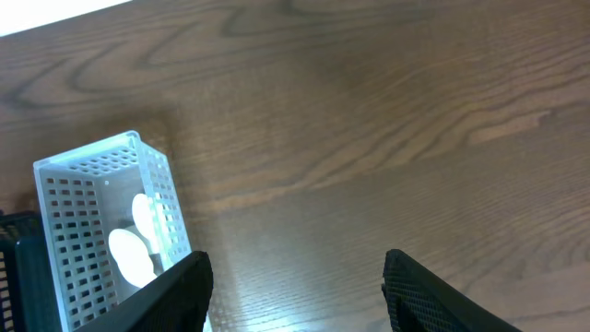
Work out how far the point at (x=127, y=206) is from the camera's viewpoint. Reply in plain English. Along the camera's viewing axis, the point at (x=127, y=206) is 408 mm out.
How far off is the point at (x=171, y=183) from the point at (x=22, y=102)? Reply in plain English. From the point at (x=22, y=102) to the point at (x=171, y=183) it is 268 mm.
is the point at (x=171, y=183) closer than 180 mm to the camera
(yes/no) No
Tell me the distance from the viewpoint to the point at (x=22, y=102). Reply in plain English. Relative to the camera, the point at (x=22, y=102) sits at a depth of 440 mm.
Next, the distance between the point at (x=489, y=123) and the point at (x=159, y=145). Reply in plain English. Between the point at (x=489, y=123) and the point at (x=159, y=145), the distance is 456 mm.
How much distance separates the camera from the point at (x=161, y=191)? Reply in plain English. Measured from the camera, the point at (x=161, y=191) is 358 mm away.
